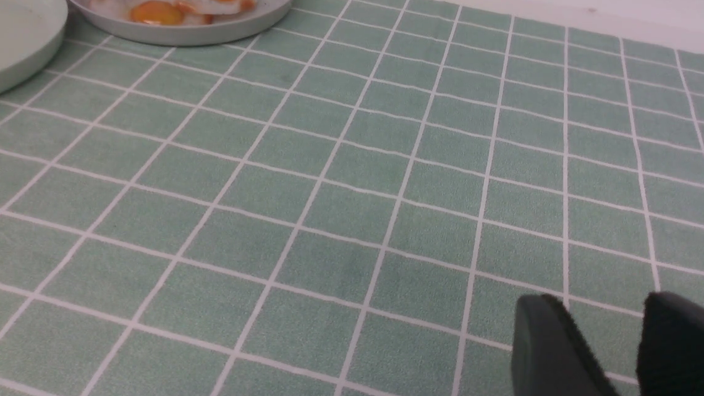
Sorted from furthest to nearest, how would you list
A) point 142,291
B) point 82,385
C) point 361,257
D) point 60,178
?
point 60,178 > point 361,257 > point 142,291 > point 82,385

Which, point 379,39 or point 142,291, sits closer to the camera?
point 142,291

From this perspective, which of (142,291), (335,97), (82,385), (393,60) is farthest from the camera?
(393,60)

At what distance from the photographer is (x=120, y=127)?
13.86 inches

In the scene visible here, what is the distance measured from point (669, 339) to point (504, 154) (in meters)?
0.276

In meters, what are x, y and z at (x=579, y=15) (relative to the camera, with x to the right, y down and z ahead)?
(0.214, -0.172, 0.522)

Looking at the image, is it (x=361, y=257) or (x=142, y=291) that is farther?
(x=361, y=257)

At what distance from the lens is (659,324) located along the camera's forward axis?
10.0cm

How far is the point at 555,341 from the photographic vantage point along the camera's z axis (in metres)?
0.092

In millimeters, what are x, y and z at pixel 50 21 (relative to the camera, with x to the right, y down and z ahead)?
(-220, -129, 422)

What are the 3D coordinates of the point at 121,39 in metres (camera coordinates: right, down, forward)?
(-0.171, -0.118, 0.427)

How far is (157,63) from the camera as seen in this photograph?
0.408m

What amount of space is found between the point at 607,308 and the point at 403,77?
0.223m

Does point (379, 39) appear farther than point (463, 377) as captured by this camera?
Yes

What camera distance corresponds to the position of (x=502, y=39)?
477mm

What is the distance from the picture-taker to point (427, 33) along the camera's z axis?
476 mm

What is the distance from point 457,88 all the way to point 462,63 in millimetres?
38

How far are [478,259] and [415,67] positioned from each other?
0.192 meters

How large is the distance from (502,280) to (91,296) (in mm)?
198

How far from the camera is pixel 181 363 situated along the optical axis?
9.52 inches

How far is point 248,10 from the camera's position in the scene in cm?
46.9

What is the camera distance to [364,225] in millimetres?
308

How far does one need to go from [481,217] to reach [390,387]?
0.397ft
